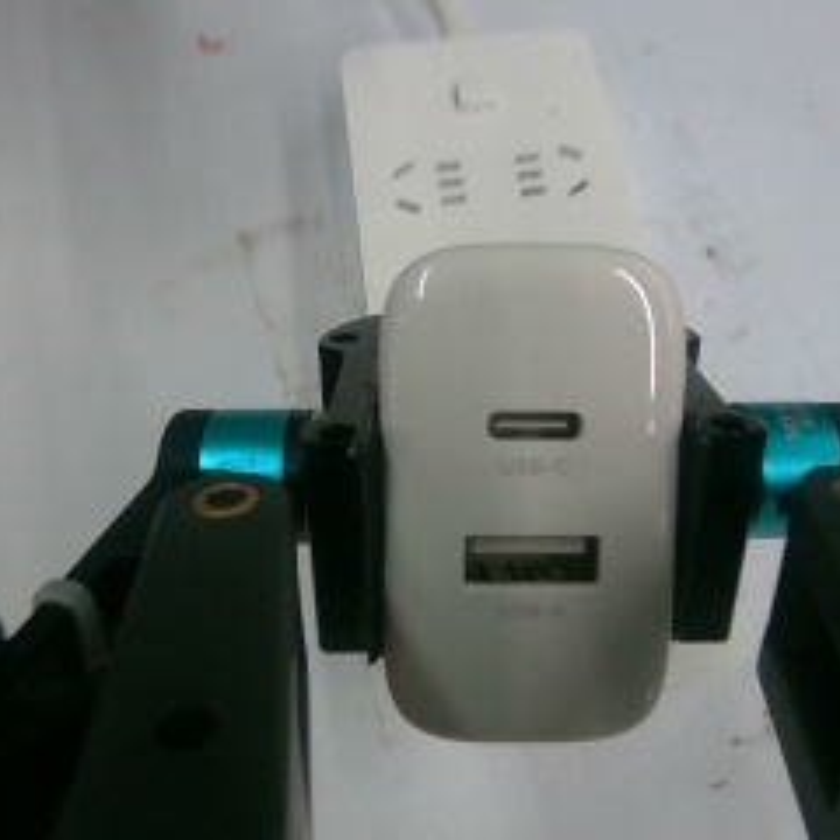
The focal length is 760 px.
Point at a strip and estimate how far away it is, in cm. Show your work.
Position in the image: (488, 159)
Edges: (354, 184), (612, 123)
Size in the image = sqrt((612 - 354)^2 + (184 - 123)^2) = 265 px
Physical size ≈ 8.6 cm
Depth = focal length * physical size / size in the image = 760 * 8.6 / 265 = 24.7 cm
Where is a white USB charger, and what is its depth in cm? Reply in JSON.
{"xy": [526, 481], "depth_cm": 9.0}
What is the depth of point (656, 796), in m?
0.202
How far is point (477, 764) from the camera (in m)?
0.205
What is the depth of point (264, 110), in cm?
28.4
